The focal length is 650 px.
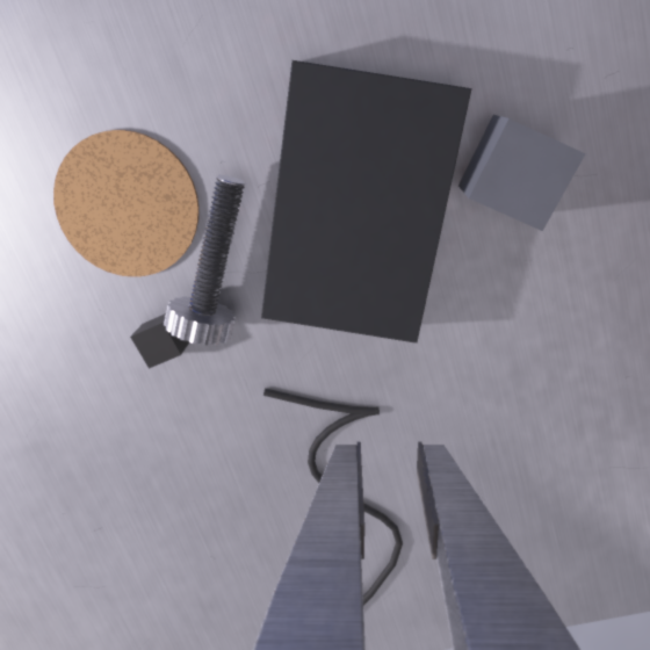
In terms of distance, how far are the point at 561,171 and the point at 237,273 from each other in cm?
22.9

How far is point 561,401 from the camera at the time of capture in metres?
0.495

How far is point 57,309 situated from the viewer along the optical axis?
494 mm

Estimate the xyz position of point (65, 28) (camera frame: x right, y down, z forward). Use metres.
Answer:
(-0.169, -0.193, 0.425)

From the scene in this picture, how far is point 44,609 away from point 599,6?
65.6 cm

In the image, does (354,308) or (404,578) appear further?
(404,578)

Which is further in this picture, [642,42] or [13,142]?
[13,142]

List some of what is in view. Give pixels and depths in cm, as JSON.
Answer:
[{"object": "bolt", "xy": [202, 307], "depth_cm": 45.2}, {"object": "coaster", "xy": [125, 203], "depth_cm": 45.9}, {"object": "box", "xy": [361, 199], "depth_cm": 41.5}, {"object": "block", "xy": [157, 342], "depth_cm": 46.9}, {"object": "cube", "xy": [519, 172], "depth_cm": 39.0}]

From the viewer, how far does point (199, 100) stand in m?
0.435

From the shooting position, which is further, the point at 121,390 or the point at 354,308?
the point at 121,390

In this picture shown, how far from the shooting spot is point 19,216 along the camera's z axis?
1.544 feet

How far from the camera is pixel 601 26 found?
40.5cm

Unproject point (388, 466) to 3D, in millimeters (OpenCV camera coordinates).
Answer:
(51, 113, 524)

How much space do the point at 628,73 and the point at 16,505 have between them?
0.573 metres

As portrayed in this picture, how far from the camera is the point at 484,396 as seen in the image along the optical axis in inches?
19.60

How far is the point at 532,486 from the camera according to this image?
0.523m

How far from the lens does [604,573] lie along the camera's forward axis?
54.8cm

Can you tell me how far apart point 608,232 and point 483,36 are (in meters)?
0.157
